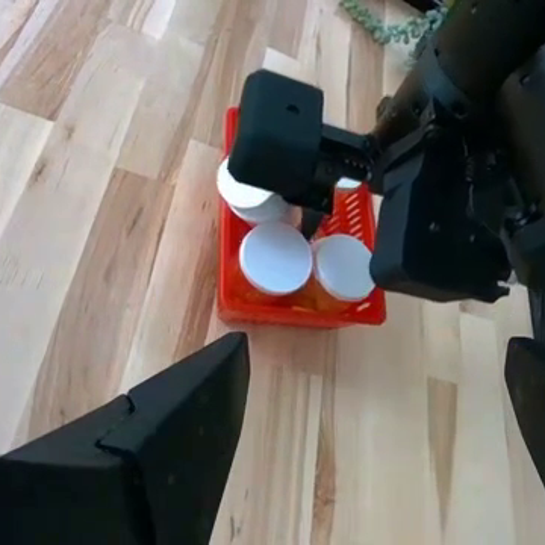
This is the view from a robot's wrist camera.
the white cap at (274, 249) side relative to gripper (left/right) - left
fingertip approach offset of the white cap at (274, 249) - 18.9 cm
